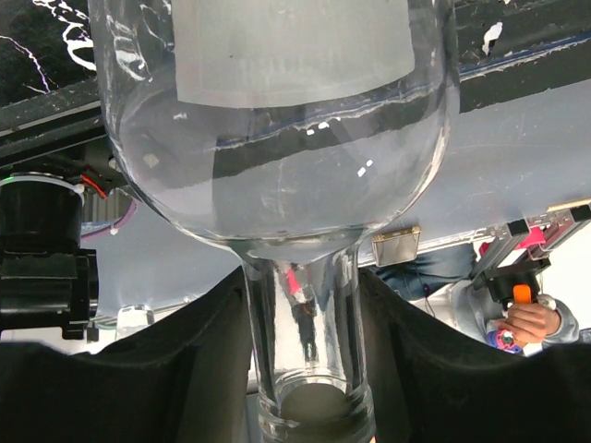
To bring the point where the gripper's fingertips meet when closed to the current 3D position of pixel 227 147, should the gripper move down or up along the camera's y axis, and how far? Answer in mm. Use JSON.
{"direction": "up", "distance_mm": 35}

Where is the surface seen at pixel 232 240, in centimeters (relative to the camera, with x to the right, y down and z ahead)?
(-1.5, 0.5, 9.5)

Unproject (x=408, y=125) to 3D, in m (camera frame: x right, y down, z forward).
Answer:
(0.025, -0.021, 0.086)

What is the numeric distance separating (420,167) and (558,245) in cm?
88.6

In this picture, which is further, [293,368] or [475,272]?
[475,272]

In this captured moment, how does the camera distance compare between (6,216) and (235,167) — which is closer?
(235,167)

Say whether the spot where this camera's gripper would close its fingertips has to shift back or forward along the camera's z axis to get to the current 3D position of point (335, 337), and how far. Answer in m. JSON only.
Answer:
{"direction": "back", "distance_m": 0.041}

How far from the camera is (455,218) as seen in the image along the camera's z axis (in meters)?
0.622

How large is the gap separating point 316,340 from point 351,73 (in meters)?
0.068

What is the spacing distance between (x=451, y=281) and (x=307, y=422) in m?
1.097

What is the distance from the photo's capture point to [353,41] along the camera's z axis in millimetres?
77

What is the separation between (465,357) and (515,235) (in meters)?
0.728

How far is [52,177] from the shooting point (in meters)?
0.328

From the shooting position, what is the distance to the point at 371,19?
3.02 inches

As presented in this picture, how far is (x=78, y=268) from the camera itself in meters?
0.290

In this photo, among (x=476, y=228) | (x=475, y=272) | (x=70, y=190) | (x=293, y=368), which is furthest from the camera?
(x=475, y=272)

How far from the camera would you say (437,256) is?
0.930m

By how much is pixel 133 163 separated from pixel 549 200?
26.75 inches

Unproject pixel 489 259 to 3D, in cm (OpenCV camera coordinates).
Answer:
(43.2, 8.5, 86.5)

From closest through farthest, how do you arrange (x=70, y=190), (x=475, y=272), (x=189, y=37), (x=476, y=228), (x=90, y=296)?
1. (x=189, y=37)
2. (x=90, y=296)
3. (x=70, y=190)
4. (x=476, y=228)
5. (x=475, y=272)

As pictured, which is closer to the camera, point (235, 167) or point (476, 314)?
point (235, 167)

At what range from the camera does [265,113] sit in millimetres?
80

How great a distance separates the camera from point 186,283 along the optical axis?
71.7cm

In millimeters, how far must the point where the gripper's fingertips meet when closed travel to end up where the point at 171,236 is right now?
400

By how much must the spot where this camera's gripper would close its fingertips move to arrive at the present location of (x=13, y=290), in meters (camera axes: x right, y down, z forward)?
(-0.184, 0.025, 0.111)

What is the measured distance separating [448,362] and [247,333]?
8.0 centimetres

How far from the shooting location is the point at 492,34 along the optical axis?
0.277 metres
